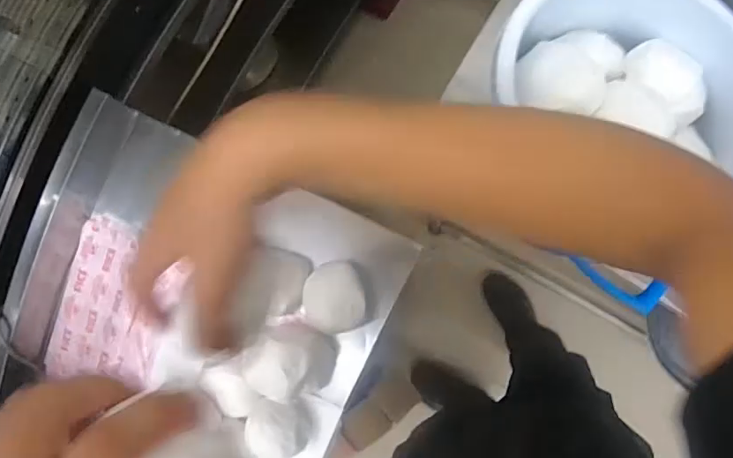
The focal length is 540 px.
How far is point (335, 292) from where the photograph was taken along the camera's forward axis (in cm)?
65.7

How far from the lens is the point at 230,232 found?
26.2 centimetres

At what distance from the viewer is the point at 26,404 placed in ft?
0.546

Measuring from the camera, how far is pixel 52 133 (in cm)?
67.6

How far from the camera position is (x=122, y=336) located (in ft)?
2.362

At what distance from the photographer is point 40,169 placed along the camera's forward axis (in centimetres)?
67.2

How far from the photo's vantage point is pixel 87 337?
737 millimetres

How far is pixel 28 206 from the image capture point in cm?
66.8

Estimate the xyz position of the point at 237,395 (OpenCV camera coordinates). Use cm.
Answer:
(-16.5, 20.1, 64.4)

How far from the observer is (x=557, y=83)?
410 mm
